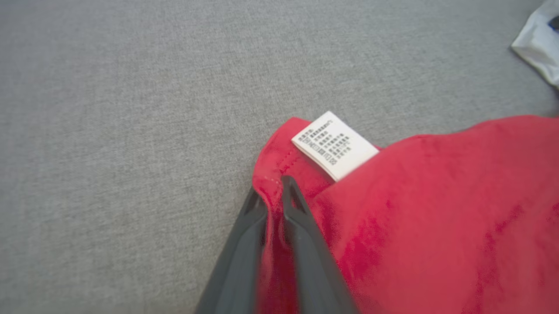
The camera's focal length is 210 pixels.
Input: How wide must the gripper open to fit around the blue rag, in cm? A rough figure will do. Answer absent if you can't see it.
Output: absent
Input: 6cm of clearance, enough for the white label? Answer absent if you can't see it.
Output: yes
